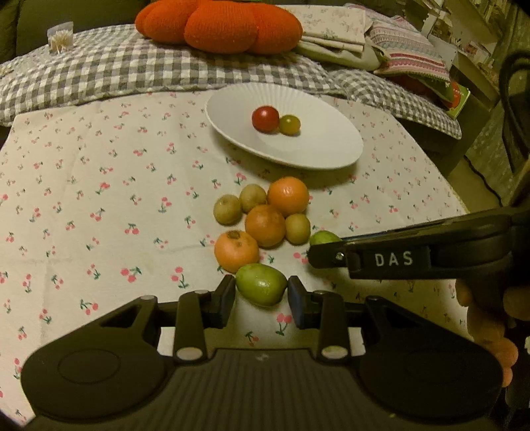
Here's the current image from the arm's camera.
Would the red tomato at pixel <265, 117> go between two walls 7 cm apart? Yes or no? yes
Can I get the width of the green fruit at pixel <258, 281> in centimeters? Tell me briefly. Somewhere near 3.3 cm.
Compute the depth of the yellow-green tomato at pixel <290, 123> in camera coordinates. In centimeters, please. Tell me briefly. I'd estimate 32.2 cm.
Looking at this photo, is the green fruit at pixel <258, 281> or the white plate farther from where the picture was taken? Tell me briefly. Looks like the white plate.
